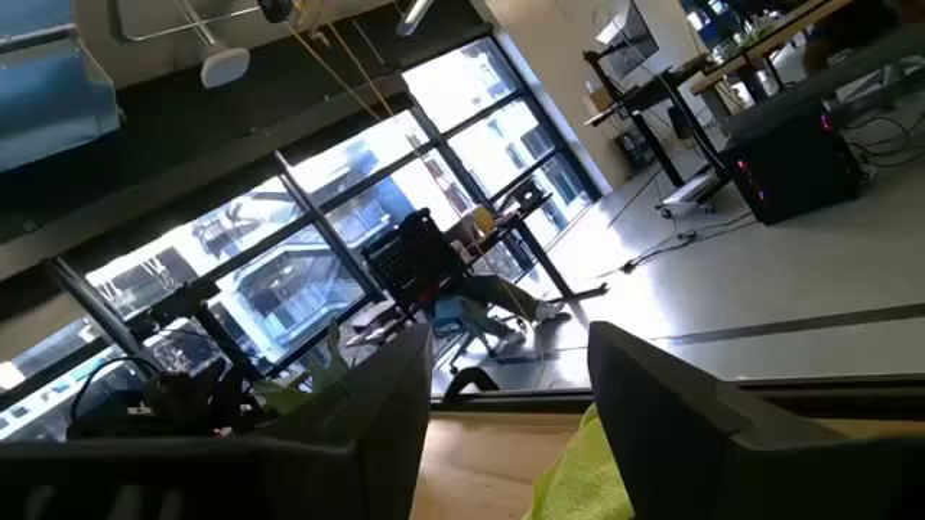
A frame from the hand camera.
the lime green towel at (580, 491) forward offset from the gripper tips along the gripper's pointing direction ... 7.6 inches
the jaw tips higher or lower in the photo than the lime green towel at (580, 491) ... higher
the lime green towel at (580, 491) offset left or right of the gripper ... 3.1 inches to the right
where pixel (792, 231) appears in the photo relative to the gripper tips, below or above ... above
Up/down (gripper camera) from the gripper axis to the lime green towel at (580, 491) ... down
